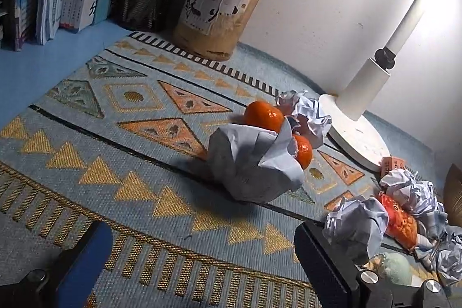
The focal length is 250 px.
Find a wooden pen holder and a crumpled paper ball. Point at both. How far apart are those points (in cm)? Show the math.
Wooden pen holder: pixel (216, 11), depth ≈ 28.8 cm
Crumpled paper ball: pixel (253, 163), depth ≈ 15.8 cm
Offset across the image ≈ 18.9 cm
Depth offset = 28.8 − 15.8 = 13.0 cm
Straight-line distance = √(offset across the image² + depth offset²) = √(18.9² + 13.0²) = 22.9 cm
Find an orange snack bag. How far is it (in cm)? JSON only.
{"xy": [397, 219], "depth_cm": 21.7}
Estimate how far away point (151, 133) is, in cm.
20.6
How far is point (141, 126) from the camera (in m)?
0.21
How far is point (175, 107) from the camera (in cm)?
24.0
